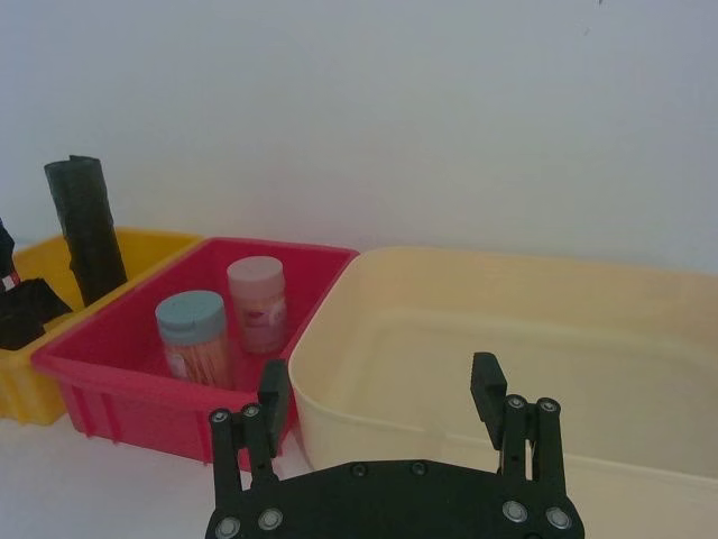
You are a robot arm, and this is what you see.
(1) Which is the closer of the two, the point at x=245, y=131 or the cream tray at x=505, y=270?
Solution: The cream tray at x=505, y=270.
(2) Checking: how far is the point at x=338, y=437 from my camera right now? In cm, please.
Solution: 23.4 cm.
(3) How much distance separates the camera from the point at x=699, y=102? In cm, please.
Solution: 38.0 cm.
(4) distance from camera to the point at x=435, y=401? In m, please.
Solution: 0.348 m.
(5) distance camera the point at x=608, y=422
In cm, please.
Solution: 32.1 cm.
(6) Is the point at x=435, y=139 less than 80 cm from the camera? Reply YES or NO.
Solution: YES.
